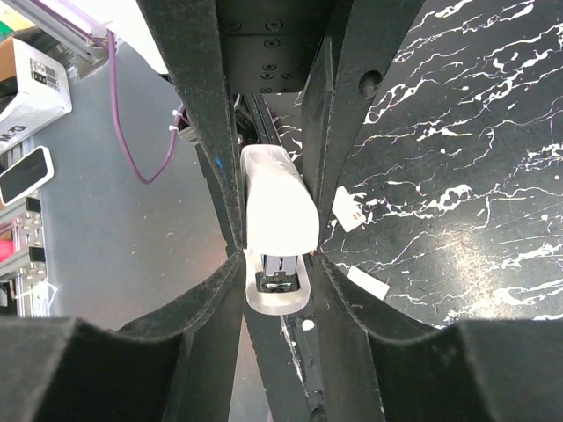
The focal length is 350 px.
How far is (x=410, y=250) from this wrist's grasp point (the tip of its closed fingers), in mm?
330

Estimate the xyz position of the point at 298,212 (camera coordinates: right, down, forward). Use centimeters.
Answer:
(0.7, -0.1, 13.8)

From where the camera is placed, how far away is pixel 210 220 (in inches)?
21.60

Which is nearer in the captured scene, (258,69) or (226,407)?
(226,407)

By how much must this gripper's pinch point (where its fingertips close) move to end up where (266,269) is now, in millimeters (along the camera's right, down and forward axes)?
(-5, 4, -1)

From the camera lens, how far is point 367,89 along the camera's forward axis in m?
0.120

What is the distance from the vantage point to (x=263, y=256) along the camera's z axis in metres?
0.148

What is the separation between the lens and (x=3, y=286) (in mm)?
709

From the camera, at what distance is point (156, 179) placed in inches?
23.87

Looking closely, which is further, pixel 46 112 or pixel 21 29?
pixel 21 29

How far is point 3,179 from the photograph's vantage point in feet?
2.433

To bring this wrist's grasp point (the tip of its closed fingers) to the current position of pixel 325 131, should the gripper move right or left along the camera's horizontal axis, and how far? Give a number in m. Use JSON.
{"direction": "right", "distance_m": 0.018}

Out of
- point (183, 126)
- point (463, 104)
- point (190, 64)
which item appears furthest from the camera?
point (183, 126)

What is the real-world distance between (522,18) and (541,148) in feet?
0.591

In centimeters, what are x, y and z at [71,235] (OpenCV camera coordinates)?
(-40.3, 4.0, 65.6)

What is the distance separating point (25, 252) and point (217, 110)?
724 millimetres

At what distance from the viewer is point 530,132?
0.413 meters

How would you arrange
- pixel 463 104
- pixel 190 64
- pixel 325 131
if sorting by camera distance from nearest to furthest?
pixel 190 64, pixel 325 131, pixel 463 104

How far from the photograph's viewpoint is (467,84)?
45.0 cm

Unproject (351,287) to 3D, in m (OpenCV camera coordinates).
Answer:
(0.021, 0.021, 0.102)

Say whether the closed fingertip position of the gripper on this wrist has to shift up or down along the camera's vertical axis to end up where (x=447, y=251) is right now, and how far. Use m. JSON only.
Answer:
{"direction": "down", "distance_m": 0.026}

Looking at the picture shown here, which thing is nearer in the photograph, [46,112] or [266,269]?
[266,269]

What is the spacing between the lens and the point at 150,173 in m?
0.614

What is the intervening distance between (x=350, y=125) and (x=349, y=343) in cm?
8.4

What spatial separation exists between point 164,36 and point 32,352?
3.65 inches

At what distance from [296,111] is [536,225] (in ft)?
1.151

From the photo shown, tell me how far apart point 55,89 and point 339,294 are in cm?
82.8
